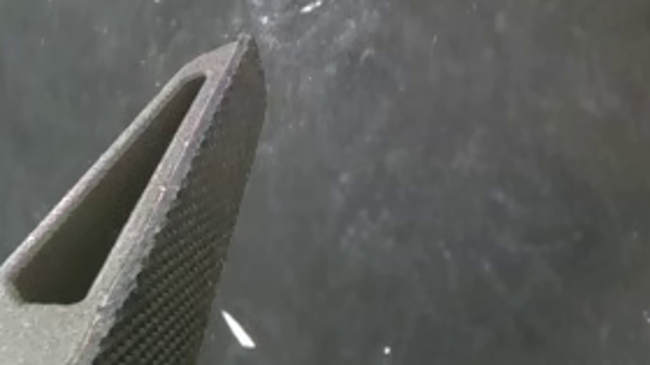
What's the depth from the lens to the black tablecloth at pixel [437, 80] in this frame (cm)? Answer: 31.7cm
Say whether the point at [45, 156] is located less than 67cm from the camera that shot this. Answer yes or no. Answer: Yes
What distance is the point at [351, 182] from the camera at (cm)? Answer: 33.5cm
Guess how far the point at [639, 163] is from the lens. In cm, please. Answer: 26.7cm
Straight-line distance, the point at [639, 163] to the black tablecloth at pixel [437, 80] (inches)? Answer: 3.7in
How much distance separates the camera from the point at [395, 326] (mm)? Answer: 315mm
